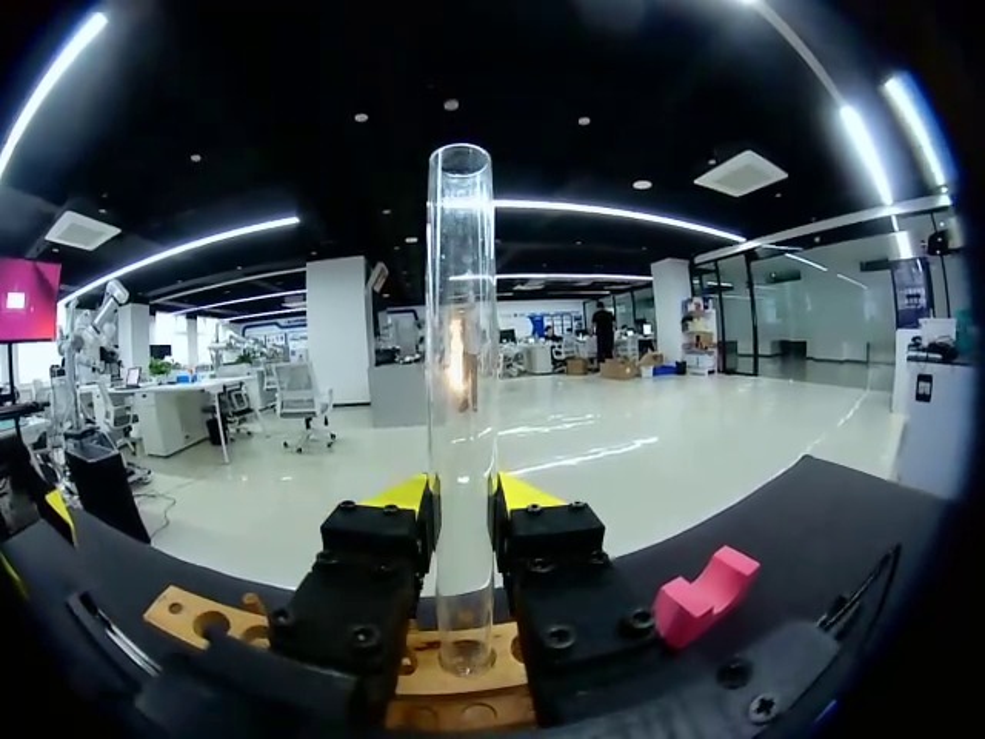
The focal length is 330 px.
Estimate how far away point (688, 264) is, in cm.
541.7
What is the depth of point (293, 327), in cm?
522.8
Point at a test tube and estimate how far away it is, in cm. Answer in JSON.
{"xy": [460, 354], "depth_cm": 9.4}
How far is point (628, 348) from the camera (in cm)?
556.0
